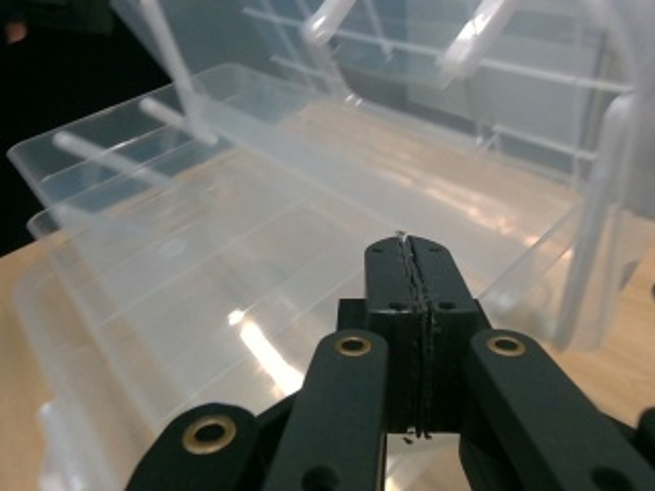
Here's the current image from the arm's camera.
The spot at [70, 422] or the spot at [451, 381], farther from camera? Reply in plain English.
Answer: The spot at [70, 422] sits farther back.
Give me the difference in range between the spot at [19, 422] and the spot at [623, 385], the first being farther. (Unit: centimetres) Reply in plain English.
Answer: Close to 7.0 cm.
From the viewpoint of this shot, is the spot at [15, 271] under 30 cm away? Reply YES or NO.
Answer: NO.
